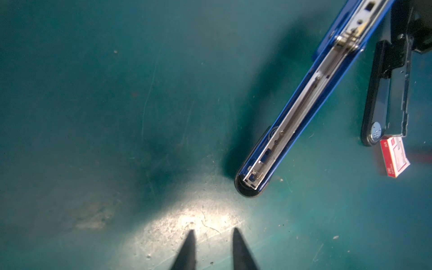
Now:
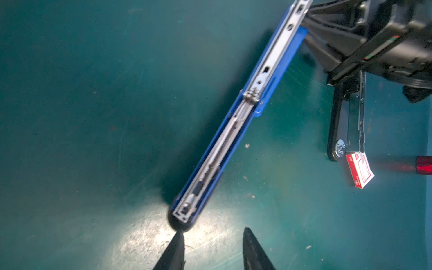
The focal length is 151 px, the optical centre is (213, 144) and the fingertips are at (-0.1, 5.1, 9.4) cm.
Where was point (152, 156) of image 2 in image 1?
[177, 128]
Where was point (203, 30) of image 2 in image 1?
out of view
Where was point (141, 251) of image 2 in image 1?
[164, 231]
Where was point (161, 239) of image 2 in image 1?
[185, 220]
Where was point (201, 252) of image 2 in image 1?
[226, 236]
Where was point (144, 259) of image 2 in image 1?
[168, 240]
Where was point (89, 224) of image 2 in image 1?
[111, 199]
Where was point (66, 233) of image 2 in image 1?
[86, 207]
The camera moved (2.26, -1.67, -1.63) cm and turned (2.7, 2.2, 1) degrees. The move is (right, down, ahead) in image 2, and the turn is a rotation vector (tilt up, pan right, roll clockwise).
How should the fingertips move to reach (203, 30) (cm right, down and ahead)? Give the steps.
In image 1: out of view, so can't triangulate
Estimated depth ~ 17.2 cm
Right of the camera ~ -1.1 cm
Down from the camera ~ -12.3 cm
Offset = (right, down, depth) - fingertips = (-1.1, -12.3, 17.2) - (-0.1, 5.1, 9.4) = (-1.0, -17.4, 7.8) cm
Between the fingers? no
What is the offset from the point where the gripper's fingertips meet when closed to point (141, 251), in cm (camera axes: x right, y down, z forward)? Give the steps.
In image 1: (164, 231)
Lens distortion: small
Without the rotation = (164, 231) rotated by (-2.7, -2.2, -1) degrees = (158, 243)
Shift in x = 158 - 141 = 17 px
Pixels from centre = 158 - 213 = -55 px
Depth = (focal length * move right - pixels from centre * move ahead) / shift = (151 * 2.26 - (-55) * (-1.63)) / 17 = (341.26 - 89.65) / 17 = 251.61 / 17 = 14.8 cm
Right of the camera ~ -7.1 cm
Down from the camera ~ 9.7 cm
Offset = (right, down, depth) - fingertips = (-7.1, 9.7, 14.8) - (-0.1, 5.1, 9.4) = (-7.0, 4.6, 5.4) cm
Between the fingers? no
